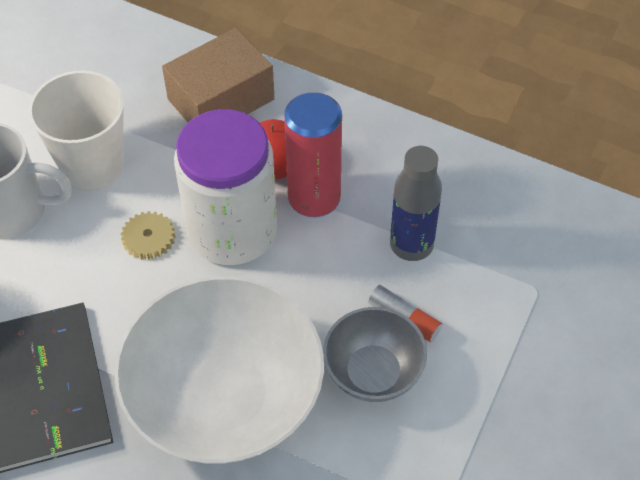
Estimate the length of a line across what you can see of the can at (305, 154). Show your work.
Physical size ≈ 5.1 cm
Edge pixels: (286, 154), (341, 154)
Size in pixels = 341 - 286 = 55 px
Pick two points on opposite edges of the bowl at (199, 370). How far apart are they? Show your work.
Physical size ≈ 17.9 cm
Edge pixels: (115, 370), (323, 370)
Size in pixels = 323 - 115 = 208 px
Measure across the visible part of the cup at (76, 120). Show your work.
Physical size ≈ 11.6 cm
Edge pixels: (76, 71), (76, 187)
Size in pixels = 187 - 71 = 116 px
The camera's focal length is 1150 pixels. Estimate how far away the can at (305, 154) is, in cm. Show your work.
Depth = focal length * physical size / size in pixels = 1150 * 5.1 / 55 = 106.6 cm
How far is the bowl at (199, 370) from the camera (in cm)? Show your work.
Depth = focal length * physical size / size in pixels = 1150 * 17.9 / 208 = 99.0 cm
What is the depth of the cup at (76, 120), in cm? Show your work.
Depth = focal length * physical size / size in pixels = 1150 * 11.6 / 116 = 115.0 cm
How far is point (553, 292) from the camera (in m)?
1.095
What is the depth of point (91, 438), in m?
0.999
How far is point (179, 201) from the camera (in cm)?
115.5
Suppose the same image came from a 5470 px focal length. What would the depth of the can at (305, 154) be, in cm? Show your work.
Depth = focal length * physical size / size in pixels = 5470 * 5.1 / 55 = 507.2 cm
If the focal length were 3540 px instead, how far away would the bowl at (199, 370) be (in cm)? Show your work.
Depth = focal length * physical size / size in pixels = 3540 * 17.9 / 208 = 304.6 cm
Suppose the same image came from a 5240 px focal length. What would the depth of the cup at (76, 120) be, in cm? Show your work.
Depth = focal length * physical size / size in pixels = 5240 * 11.6 / 116 = 524.0 cm
